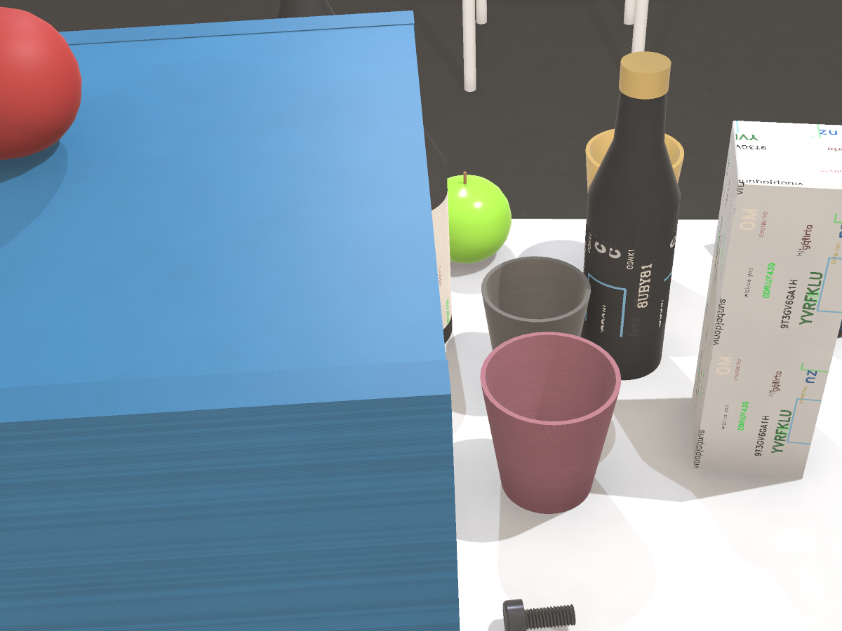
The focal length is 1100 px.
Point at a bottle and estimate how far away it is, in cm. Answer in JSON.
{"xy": [633, 224], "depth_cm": 70.4}
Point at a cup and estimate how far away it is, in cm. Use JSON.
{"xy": [549, 392], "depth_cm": 71.1}
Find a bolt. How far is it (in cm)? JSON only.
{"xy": [535, 616], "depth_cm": 61.3}
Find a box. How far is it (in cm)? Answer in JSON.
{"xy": [770, 300], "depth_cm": 62.4}
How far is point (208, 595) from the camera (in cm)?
37.7
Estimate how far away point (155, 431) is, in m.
0.328
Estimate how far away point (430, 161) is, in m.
0.734
